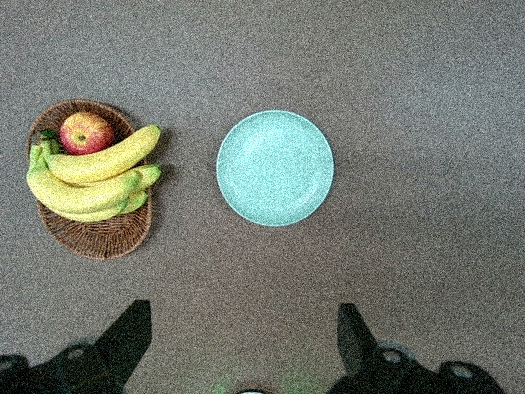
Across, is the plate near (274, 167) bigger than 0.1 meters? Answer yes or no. yes
